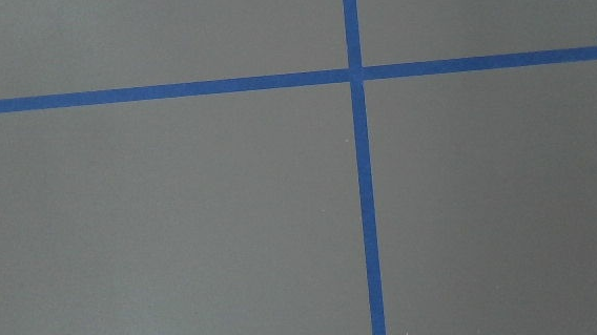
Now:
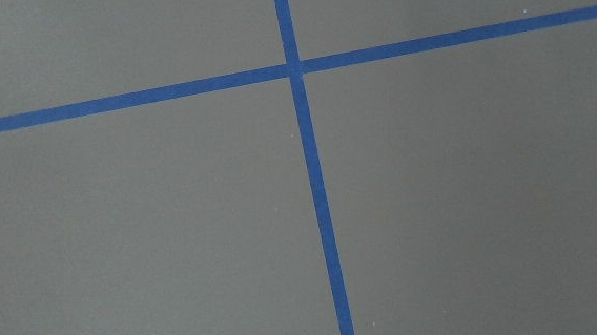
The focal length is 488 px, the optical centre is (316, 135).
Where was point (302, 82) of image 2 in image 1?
[362, 88]
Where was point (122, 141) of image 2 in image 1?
[182, 128]
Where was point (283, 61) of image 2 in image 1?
[345, 65]
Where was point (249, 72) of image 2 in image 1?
[311, 74]
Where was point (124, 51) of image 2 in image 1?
[192, 41]
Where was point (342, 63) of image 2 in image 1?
[404, 73]
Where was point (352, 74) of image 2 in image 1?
[413, 85]
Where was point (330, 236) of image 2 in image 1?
[373, 244]
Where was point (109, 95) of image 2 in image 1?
[174, 82]
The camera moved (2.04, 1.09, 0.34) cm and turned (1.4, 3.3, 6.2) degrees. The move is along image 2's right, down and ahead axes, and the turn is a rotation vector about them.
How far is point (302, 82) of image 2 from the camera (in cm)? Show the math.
In image 1: (362, 88)
Lens distortion: small
Without the rotation = (362, 88) rotated by (-1.4, -3.3, -6.2) degrees = (329, 97)
Parallax in x = 329 - 302 = 27 px
Pixels from centre = 329 - 316 = 13 px
Depth = (focal length × move right - pixels from centre × move ahead) / parallax = (488 × 2.04 - 13 × 0.34) / 27 = (995.52 - 4.42) / 27 = 991.1 / 27 = 36.7 cm
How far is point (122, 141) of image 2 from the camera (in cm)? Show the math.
In image 1: (182, 128)
Lens distortion: small
Without the rotation = (182, 128) rotated by (-1.4, -3.3, -6.2) degrees = (152, 156)
Parallax in x = 152 - 122 = 30 px
Pixels from centre = 152 - 316 = -164 px
Depth = (focal length × move right - pixels from centre × move ahead) / parallax = (488 × 2.04 - (-164) × 0.34) / 30 = (995.52 - (-55.76)) / 30 = 1051.28 / 30 = 35.0 cm
